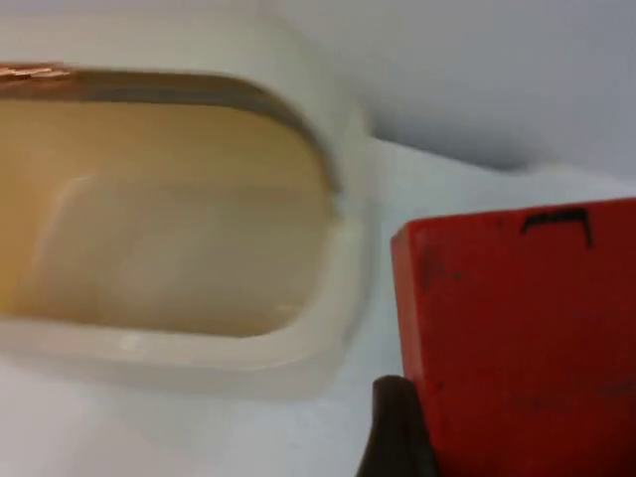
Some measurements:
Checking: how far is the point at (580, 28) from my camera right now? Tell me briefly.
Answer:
Close to 46.8 cm.
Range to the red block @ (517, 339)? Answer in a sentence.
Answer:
Its depth is about 9.5 cm.
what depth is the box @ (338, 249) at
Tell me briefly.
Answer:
Around 41.4 cm.
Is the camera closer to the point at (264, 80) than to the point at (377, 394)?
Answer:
no
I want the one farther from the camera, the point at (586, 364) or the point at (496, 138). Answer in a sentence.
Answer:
My answer is the point at (496, 138).
